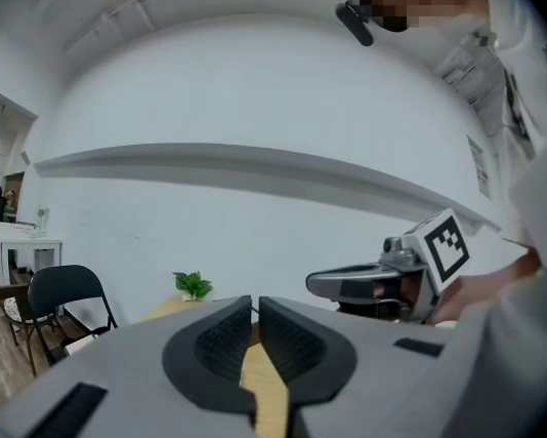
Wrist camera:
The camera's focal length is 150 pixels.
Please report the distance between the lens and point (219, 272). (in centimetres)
Roughly 73.1 cm from the viewpoint.
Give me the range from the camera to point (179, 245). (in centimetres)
73.1 cm, roughly.
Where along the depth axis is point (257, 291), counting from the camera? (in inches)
Point (257, 291) sits about 28.8 in away.
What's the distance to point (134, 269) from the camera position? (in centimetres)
The depth is 69.8 cm.
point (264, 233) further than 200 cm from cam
No.
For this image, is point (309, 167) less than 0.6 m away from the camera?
No.
